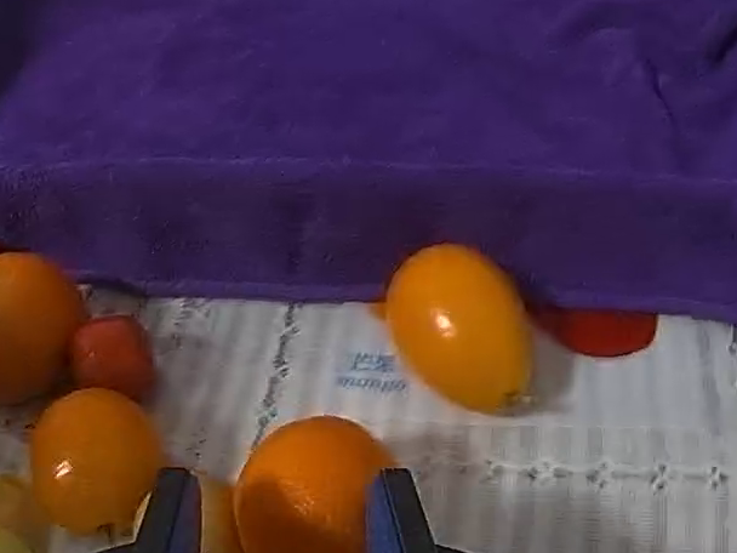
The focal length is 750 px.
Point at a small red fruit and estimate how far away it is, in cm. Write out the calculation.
Location: (114, 352)
Edges: (73, 344), (154, 364)
Span in the image = √((154 - 73)² + (364 - 344)²) = 83 px
Physical span ≈ 2.1 cm
Distance = focal length × physical span / span in the image = 750 × 2.1 / 83 = 19.0 cm
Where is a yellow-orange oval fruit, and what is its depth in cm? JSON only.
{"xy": [458, 342], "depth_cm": 16.3}
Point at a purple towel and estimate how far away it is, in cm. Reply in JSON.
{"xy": [337, 109], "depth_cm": 24.8}
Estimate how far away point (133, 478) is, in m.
0.154
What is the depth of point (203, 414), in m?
0.185
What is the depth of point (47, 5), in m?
0.333
